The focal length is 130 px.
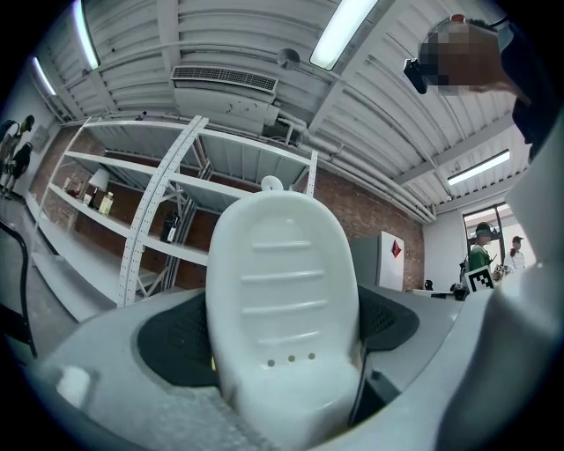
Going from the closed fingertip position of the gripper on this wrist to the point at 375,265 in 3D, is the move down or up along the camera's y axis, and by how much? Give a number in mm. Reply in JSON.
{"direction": "down", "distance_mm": 357}

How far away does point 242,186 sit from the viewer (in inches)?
53.89

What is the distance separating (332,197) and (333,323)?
6.097 ft

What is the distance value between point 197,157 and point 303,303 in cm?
145.1

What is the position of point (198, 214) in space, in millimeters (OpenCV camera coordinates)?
(-848, -73, 1207)

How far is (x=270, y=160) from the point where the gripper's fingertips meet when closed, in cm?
105.0

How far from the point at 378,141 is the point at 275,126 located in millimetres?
1433

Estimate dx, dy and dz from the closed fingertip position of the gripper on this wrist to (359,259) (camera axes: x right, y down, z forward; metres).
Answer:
(0.799, 0.343, 1.136)

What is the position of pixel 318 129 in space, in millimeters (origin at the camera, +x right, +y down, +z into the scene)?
(487, -1266, 1560)

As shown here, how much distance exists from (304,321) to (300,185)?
167.0cm

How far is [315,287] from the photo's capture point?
0.068 m

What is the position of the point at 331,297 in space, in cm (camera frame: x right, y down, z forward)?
(2.8, 4.3, 6.7)

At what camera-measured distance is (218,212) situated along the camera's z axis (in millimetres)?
1205

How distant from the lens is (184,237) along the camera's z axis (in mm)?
1061

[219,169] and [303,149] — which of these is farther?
[303,149]

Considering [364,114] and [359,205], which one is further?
[359,205]

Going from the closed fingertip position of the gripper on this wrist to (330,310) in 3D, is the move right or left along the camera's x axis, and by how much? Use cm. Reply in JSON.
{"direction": "right", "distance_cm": 1.9}

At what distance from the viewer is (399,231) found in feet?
6.936

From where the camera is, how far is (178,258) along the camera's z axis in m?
0.998

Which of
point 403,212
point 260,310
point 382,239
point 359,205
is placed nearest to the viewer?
point 260,310

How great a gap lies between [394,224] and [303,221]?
2.928m

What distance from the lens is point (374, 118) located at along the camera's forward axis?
1.174 metres

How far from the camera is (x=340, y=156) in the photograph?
1.495 metres

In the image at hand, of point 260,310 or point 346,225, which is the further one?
point 346,225

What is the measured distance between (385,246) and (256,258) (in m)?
1.415

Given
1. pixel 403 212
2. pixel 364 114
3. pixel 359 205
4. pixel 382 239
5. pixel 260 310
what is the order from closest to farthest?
pixel 260 310
pixel 382 239
pixel 364 114
pixel 359 205
pixel 403 212

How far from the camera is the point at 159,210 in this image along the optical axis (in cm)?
110.3
